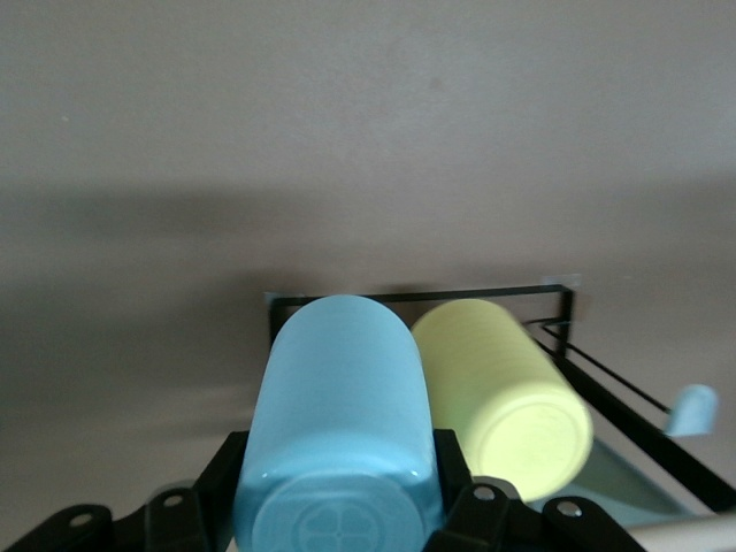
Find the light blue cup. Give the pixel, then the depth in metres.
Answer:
(340, 431), 0.117 metres

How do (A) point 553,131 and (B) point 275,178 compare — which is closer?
(B) point 275,178

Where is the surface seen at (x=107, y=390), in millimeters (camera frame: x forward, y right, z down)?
(310, -185, 77)

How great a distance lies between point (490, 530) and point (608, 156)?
0.315m

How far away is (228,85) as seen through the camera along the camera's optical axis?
0.270 meters

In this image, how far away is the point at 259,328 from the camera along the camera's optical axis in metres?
0.318

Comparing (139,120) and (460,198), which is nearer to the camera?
(139,120)

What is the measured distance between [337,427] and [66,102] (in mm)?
261

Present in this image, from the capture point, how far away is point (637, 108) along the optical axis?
0.322 m

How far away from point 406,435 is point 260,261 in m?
0.208

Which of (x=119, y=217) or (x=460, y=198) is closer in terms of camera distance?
(x=119, y=217)

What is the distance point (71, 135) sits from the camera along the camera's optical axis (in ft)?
0.861

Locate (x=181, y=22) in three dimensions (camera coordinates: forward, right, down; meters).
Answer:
(0.256, -0.110, -0.150)

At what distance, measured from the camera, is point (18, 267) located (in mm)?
278

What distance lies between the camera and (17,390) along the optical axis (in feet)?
0.982

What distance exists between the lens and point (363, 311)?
0.566ft

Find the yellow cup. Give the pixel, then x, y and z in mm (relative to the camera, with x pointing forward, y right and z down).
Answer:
(505, 392), at (196, 59, 49)

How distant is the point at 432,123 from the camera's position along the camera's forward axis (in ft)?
0.982

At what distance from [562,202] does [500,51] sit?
11.7cm
